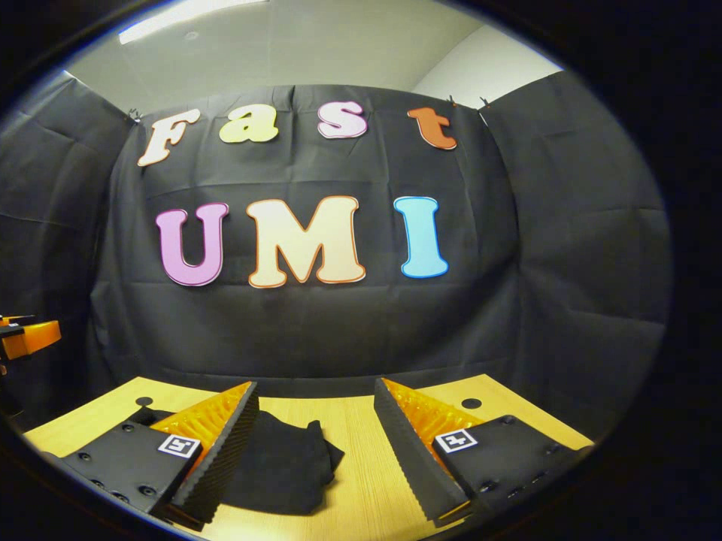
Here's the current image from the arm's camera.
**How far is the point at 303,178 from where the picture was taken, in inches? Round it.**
29 inches or so.

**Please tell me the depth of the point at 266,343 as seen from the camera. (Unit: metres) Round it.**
That's 0.69 metres.

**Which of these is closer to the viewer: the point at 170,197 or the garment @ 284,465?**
Going with the garment @ 284,465.

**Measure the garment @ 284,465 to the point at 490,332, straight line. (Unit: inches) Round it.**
Somewhere around 32 inches.

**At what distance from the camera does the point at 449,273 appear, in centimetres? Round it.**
Its depth is about 79 centimetres.

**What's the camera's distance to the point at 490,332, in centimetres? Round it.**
Roughly 82 centimetres.

